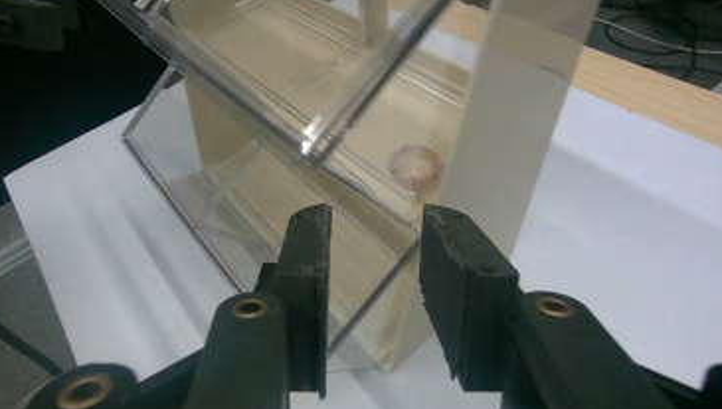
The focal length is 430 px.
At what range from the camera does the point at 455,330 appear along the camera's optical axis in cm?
8.2

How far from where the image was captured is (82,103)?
1.13 metres

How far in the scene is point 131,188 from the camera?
0.40 m

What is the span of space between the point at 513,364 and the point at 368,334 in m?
0.22

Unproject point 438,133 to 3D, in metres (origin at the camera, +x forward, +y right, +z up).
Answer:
(0.221, 0.039, 0.036)

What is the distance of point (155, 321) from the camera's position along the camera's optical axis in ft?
1.03

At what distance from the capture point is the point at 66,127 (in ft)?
3.76

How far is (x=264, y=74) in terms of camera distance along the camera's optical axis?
27.3cm

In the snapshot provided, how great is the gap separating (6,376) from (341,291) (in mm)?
1116

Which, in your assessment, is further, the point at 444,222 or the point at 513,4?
the point at 513,4

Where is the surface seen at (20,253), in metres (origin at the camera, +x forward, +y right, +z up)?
(1.201, -1.007, -0.146)

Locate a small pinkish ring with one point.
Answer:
(414, 166)

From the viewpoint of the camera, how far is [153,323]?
31.3 centimetres

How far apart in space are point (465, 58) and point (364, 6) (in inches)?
2.94

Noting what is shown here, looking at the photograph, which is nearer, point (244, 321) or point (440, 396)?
point (244, 321)

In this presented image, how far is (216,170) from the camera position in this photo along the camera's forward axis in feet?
1.32

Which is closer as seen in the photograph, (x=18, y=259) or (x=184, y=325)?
(x=184, y=325)

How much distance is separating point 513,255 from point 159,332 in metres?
0.27
